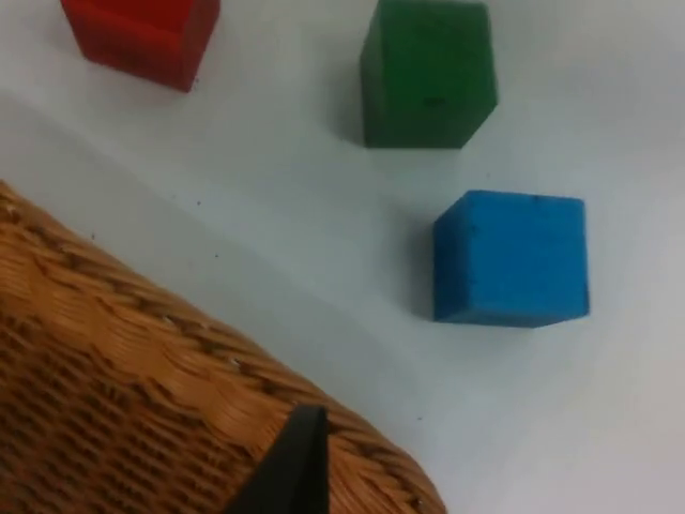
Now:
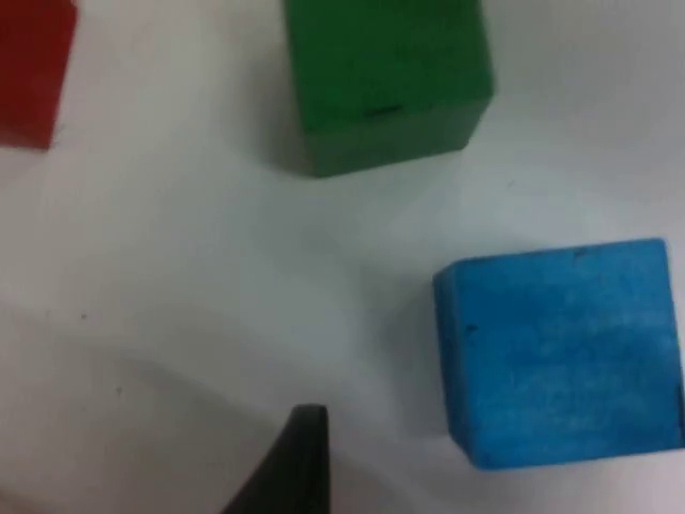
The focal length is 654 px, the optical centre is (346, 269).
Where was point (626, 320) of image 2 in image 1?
[560, 239]
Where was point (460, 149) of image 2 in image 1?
[459, 148]
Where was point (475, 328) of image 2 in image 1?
[478, 229]
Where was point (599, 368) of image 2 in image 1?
[543, 263]
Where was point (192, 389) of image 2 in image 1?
[265, 267]
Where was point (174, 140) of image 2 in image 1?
[275, 105]
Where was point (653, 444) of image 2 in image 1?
[568, 309]
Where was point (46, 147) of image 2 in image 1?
[187, 91]
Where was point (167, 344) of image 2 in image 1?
[252, 235]
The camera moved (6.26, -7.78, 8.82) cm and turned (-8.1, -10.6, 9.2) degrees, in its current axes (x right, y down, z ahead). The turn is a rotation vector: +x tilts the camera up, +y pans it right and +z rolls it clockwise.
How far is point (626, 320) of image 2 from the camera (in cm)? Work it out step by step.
Same point in image 1: (560, 239)
Lens distortion: small
Without the rotation = (560, 239) rotated by (8.1, 10.6, -9.2) degrees = (694, 91)
Shift in y = 91 - 320 = -229 px
Pixels from centre = 91 - 269 = -178 px
Depth = (focal length × move down - pixels from centre × move ahead) / shift = (654 × (-7.78) - (-178) × 8.82) / (-229) = (-5088.12 - (-1569.96)) / (-229) = -3518.16 / (-229) = 15.4 cm
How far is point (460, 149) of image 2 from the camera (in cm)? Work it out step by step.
Same point in image 1: (459, 148)
Lens distortion: small
Without the rotation = (459, 148) rotated by (8.1, 10.6, -9.2) degrees = (565, 12)
Shift in y = 12 - 149 = -137 px
Pixels from centre = 12 - 269 = -257 px
Depth = (focal length × move down - pixels from centre × move ahead) / shift = (654 × (-7.78) - (-257) × 8.82) / (-137) = (-5088.12 - (-2266.74)) / (-137) = -2821.38 / (-137) = 20.6 cm
